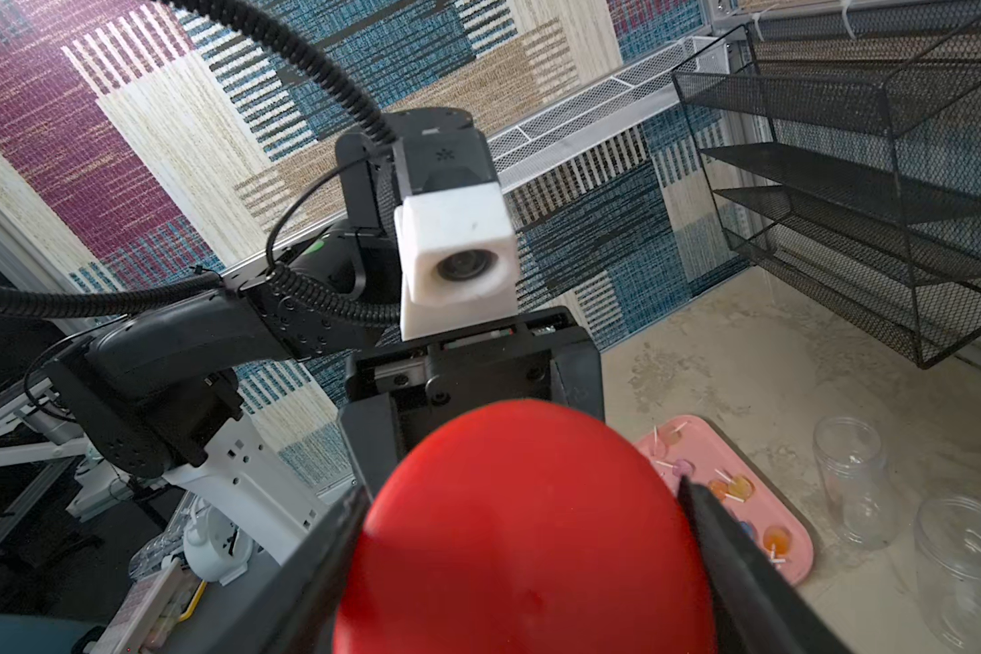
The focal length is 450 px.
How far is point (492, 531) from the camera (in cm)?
7.7
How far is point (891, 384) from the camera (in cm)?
54.5
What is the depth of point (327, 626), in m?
0.080
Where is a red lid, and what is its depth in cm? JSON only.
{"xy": [527, 553], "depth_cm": 7.5}
